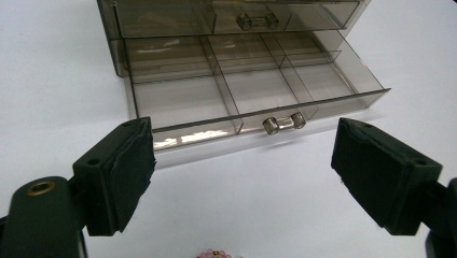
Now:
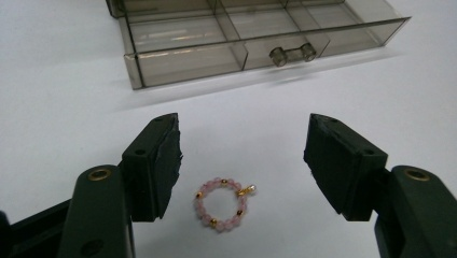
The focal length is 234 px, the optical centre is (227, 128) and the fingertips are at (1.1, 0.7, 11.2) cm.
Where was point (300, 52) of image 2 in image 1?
[290, 120]
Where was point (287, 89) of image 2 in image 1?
[277, 155]
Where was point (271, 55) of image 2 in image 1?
[264, 123]
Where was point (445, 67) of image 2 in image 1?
[421, 130]
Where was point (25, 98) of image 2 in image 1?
[33, 163]
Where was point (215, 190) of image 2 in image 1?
out of view
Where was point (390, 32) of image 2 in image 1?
[373, 98]
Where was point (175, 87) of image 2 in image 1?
[174, 152]
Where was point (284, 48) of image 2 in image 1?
[276, 118]
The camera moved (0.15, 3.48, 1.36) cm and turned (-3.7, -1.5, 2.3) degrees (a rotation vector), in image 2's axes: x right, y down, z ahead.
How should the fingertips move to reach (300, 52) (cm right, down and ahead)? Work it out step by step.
Match in image 1: (290, 120)
Lens distortion: small
Without the rotation = (290, 120) rotated by (3.7, 1.5, -2.3) degrees = (296, 102)
Parallax in y = 102 - 52 = 50 px
Pixels from centre = 102 - 128 = -26 px
Depth = (focal length × move down - pixels from centre × move ahead) / parallax = (234 × 3.48 - (-26) × 1.36) / 50 = (814.32 - (-35.36)) / 50 = 849.68 / 50 = 17.0 cm
Right of the camera = (x - centre x) × depth / focal length = (300 - 227) × 17.0 / 234 = 5.3 cm
Down from the camera = (y - centre y) × depth / focal length = (52 - 128) × 17.0 / 234 = -5.5 cm
Offset = (right, down, depth) - fingertips = (5.3, -5.5, 17.0) - (1.1, 0.7, 11.2) = (4.2, -6.2, 5.8) cm
Between the fingers? no
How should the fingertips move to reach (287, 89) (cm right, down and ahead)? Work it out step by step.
Match in image 1: (277, 155)
Lens distortion: small
Without the rotation = (277, 155) rotated by (3.7, 1.5, -2.3) degrees = (284, 138)
Parallax in y = 138 - 89 = 49 px
Pixels from centre = 138 - 128 = 10 px
Depth = (focal length × move down - pixels from centre × move ahead) / parallax = (234 × 3.48 - 10 × 1.36) / 49 = (814.32 - 13.6) / 49 = 800.72 / 49 = 16.3 cm
Right of the camera = (x - centre x) × depth / focal length = (287 - 227) × 16.3 / 234 = 4.2 cm
Down from the camera = (y - centre y) × depth / focal length = (89 - 128) × 16.3 / 234 = -2.7 cm
Offset = (right, down, depth) - fingertips = (4.2, -2.7, 16.3) - (1.1, 0.7, 11.2) = (3.1, -3.4, 5.1) cm
Between the fingers? no
